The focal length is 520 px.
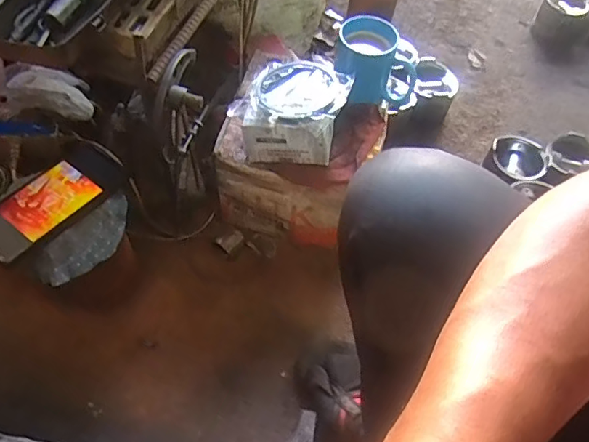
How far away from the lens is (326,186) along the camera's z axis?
0.682 meters

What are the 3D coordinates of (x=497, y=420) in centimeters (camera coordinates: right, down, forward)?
(8.3, 8.1, 21.1)

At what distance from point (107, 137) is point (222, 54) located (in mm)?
305

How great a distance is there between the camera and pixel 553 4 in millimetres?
1083

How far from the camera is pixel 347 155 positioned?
2.271ft

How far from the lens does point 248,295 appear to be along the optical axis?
75.4 cm

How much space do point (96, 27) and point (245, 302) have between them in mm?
414

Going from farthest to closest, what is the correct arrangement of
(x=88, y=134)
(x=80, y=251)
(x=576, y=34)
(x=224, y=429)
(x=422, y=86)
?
(x=576, y=34), (x=422, y=86), (x=88, y=134), (x=224, y=429), (x=80, y=251)

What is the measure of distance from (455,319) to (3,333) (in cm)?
64.4

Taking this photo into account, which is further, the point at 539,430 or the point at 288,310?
the point at 288,310

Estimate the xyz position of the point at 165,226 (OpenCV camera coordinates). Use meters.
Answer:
(-0.194, 0.008, 0.778)

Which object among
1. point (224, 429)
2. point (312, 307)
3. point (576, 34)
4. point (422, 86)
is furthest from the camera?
point (576, 34)

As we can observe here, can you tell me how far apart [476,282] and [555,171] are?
0.675 m

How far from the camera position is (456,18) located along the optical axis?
3.866ft

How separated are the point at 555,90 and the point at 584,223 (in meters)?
0.922

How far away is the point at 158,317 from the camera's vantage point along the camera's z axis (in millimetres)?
728

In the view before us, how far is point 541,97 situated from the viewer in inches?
40.94

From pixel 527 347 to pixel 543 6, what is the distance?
106.5cm

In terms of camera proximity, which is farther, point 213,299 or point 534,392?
point 213,299

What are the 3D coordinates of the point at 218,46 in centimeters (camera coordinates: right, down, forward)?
(-15.0, -34.4, 101.5)

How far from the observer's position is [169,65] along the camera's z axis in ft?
1.868

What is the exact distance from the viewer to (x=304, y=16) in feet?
3.374

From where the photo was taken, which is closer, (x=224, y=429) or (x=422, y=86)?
(x=224, y=429)
